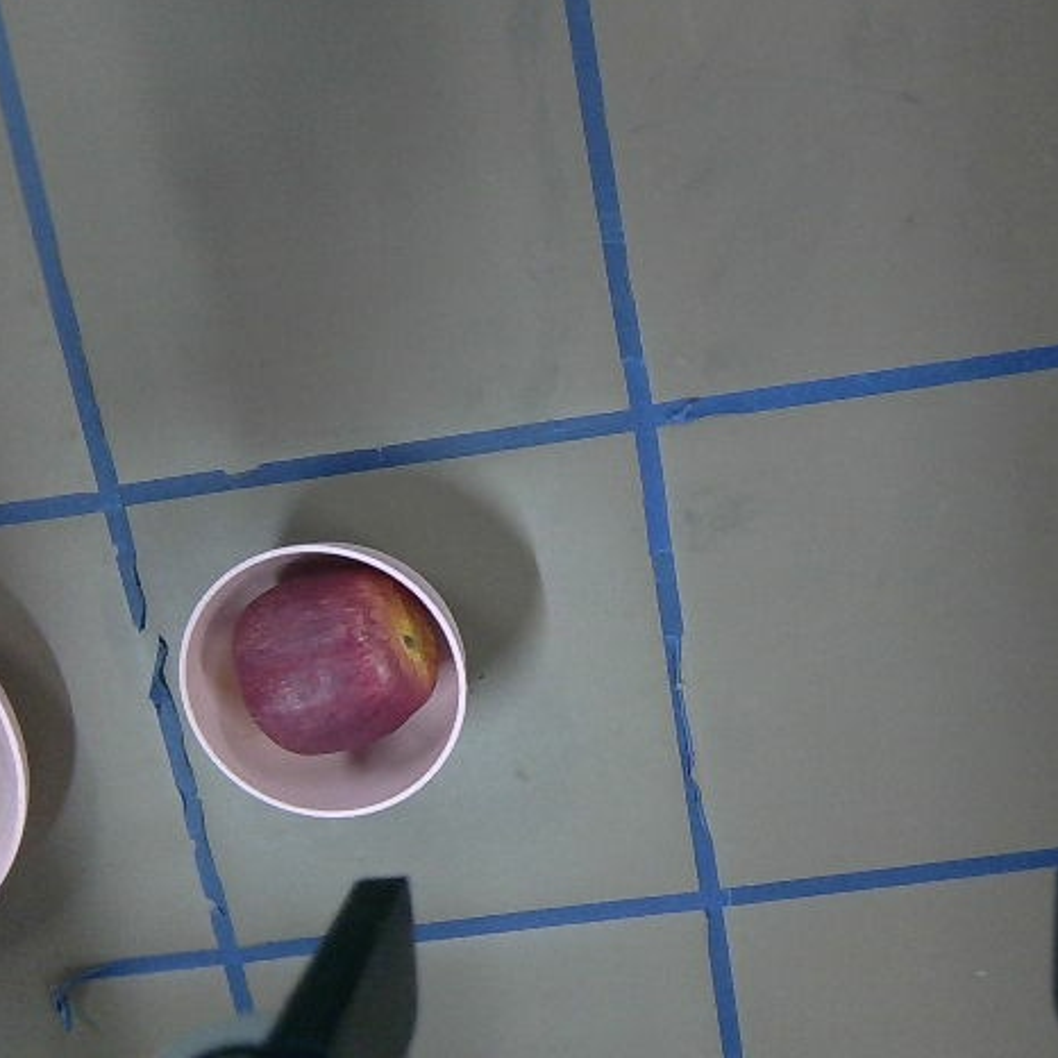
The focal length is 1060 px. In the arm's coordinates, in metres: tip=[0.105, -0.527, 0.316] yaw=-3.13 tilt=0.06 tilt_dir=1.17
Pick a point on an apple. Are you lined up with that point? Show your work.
Apple: at (334, 648)
Going straight down, the gripper lands at: (698, 532)
Gap right in the image ≈ -0.147 m
Gap up in the image ≈ -0.035 m
Image right, in the arm's axes = (cos(yaw), sin(yaw)) = (cos(-3.13), sin(-3.13)) = (-1.000, -0.012)
Image up, in the arm's axes = (-sin(yaw), cos(yaw)) = (0.012, -1.000)
Move = gap right × image right + gap up × image up = -0.147 × (-1.000, -0.012) + (-0.035) × (0.012, -1.000) = (0.147, 0.037) m
New position = tip + move = (0.105, -0.527) + (0.147, 0.037) = (0.252, -0.490) m
Length of the move = √(0.147² + 0.037²) = 0.152 m
Lined up (within 0.02 m)? 0.152 ≥ 0.02, so no
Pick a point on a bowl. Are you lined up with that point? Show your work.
Bowl: at (350, 784)
Going straight down, the gripper lands at: (698, 532)
Gap right in the image ≈ -0.157 m
Gap up in the image ≈ -0.108 m
Image right, in the arm's axes = (cos(yaw), sin(yaw)) = (cos(-3.13), sin(-3.13)) = (-1.000, -0.012)
Image up, in the arm's axes = (-sin(yaw), cos(yaw)) = (0.012, -1.000)
Move = gap right × image right + gap up × image up = -0.157 × (-1.000, -0.012) + (-0.108) × (0.012, -1.000) = (0.156, 0.110) m
New position = tip + move = (0.105, -0.527) + (0.156, 0.110) = (0.261, -0.417) m
Length of the move = √(0.156² + 0.110²) = 0.191 m
Lined up (within 0.02 m)? 0.191 ≥ 0.02, so no
